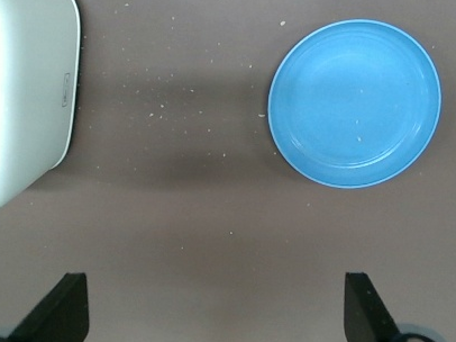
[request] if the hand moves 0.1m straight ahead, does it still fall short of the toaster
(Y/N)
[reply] Y
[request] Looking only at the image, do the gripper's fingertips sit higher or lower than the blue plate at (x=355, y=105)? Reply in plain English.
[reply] In the image, the gripper's fingertips appear lower than the blue plate at (x=355, y=105).
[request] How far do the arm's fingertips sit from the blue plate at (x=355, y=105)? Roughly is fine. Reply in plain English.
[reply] The blue plate sits 0.39m from the gripper's fingertips.
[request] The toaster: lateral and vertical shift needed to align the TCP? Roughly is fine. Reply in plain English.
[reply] The horizontal and vertical correction to target the toaster is 0.19m left and 0.07m up.
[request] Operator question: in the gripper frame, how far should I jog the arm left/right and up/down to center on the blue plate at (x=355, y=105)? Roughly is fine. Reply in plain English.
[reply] The in-plane displacement from the gripper axis to the blue plate at (x=355, y=105) amounts to 0.14m right and 0.05m up.
